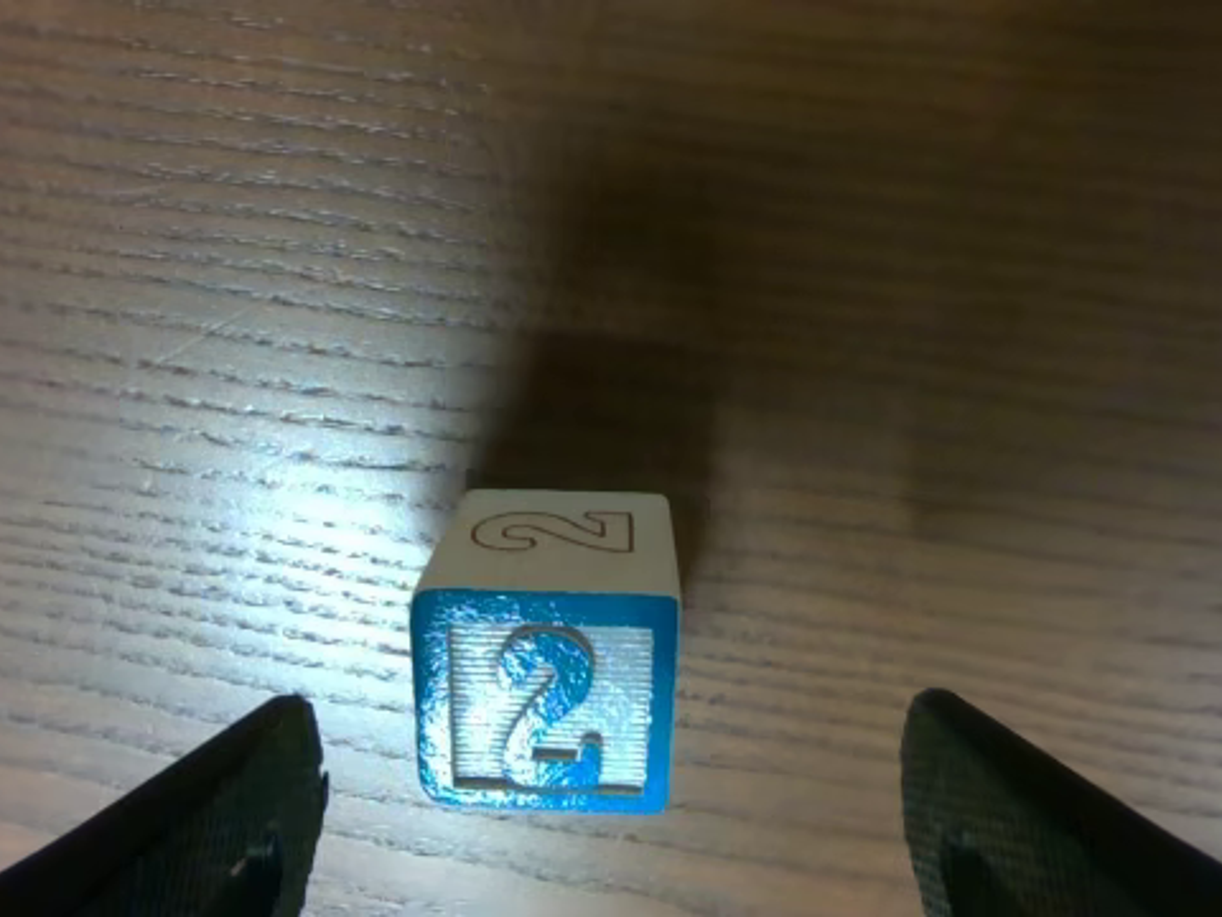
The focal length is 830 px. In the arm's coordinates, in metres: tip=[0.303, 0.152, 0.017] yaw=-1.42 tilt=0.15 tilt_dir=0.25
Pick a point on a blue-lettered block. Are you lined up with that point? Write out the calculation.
Blue-lettered block: pixel (548, 594)
Where the gripper would land: (599, 758)
Gap right in the picture ≈ -0.005 m
Gap up in the picture ≈ 0.021 m
Picture right, in the arm's axes = (cos(yaw), sin(yaw)) = (cos(-1.42), sin(-1.42)) = (0.150, -0.989)
Picture up, in the arm's axes = (-sin(yaw), cos(yaw)) = (0.989, 0.150)
Move = gap right × picture right + gap up × picture up = -0.005 × (0.150, -0.989) + 0.021 × (0.989, 0.150) = (0.020, 0.008) m
New position = tip + move = (0.303, 0.152) + (0.020, 0.008) = (0.323, 0.160) m
Distance to move = √(0.020² + 0.008²) = 0.022 m
Lined up (within 0.02 m)? 0.022 ≥ 0.02, so no
